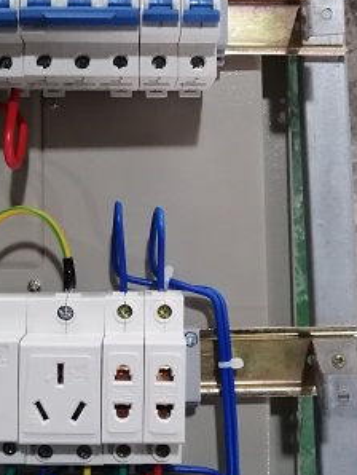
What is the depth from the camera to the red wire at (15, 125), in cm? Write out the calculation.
Opposite edges: (18, 89), (13, 171)
True size across the line of sight ≈ 4.2 cm
Apparent size = sqrt((18 - 13)^2 + (171 - 89)^2) = 82 px
Focal length ≈ 750 px
Depth = focal length * true size / apparent size = 750 * 4.2 / 82 = 38.4 cm
